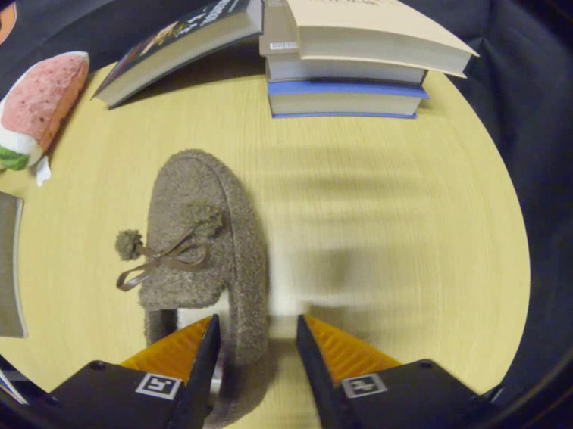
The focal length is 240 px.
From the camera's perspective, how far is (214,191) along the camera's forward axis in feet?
0.511

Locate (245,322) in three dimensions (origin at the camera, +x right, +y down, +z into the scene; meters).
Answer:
(-0.022, 0.073, 0.128)

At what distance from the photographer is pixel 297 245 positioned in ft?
0.607

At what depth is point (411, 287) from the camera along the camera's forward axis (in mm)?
166

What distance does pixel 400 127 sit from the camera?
0.745 feet

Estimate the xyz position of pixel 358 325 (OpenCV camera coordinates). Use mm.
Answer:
(55, 95, 159)

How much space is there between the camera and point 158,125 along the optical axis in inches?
9.66

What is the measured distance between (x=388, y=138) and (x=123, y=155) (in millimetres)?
293

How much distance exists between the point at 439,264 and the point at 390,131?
0.157 meters

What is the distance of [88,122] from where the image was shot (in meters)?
0.270

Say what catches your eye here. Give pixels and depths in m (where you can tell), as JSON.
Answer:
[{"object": "shoe", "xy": [202, 253]}, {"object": "leaning book", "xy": [184, 41], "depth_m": 0.178}, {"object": "plush toy", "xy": [32, 113]}, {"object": "pale wood-grain table", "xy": [381, 237], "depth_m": 0.184}]

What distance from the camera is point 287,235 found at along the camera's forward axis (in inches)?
7.41

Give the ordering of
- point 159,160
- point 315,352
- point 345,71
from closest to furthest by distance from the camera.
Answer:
point 315,352 → point 345,71 → point 159,160

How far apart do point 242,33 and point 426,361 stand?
318 millimetres

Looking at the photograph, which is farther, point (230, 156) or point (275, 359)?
point (230, 156)

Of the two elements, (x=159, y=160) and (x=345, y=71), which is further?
(x=159, y=160)

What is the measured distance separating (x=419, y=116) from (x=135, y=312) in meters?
0.375

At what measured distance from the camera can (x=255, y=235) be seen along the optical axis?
16.1 centimetres
